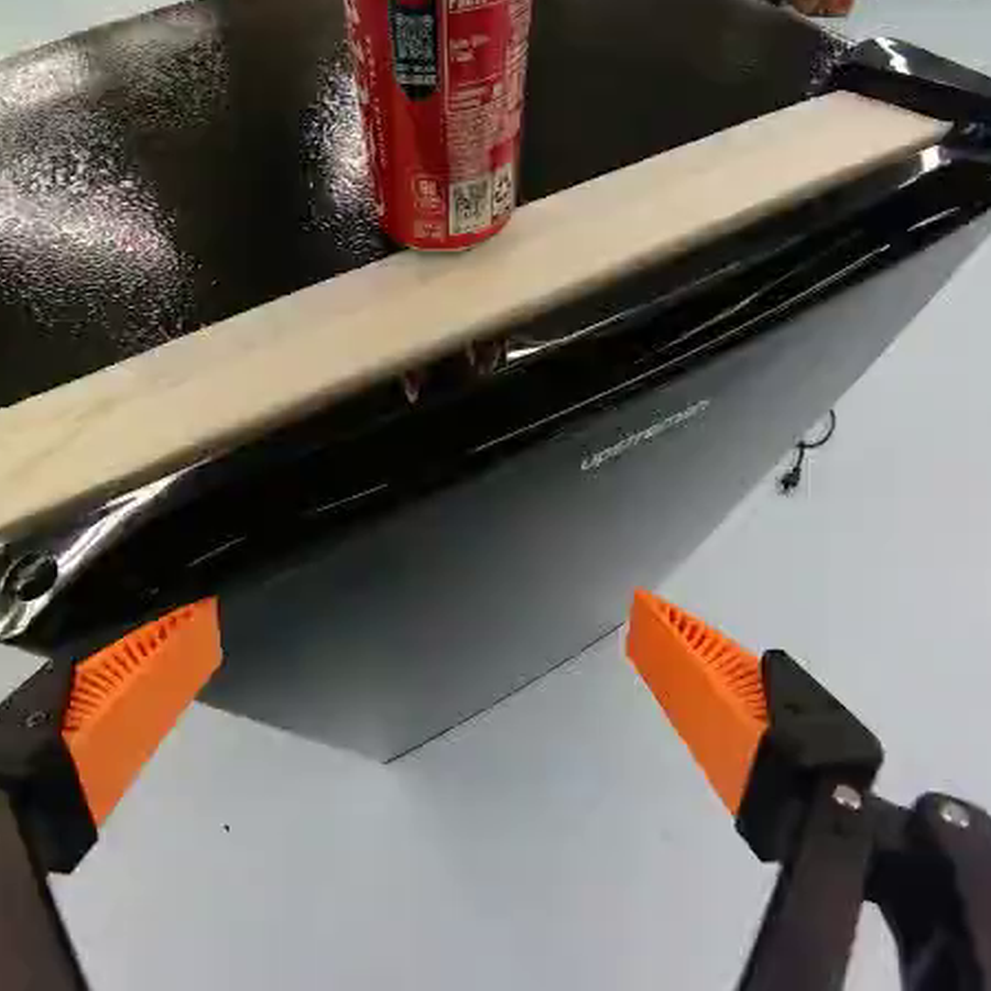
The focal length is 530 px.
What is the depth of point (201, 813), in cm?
77.3
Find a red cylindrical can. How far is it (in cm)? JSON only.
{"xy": [439, 89], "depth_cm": 15.9}
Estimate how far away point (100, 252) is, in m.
0.23
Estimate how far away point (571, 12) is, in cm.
32.7
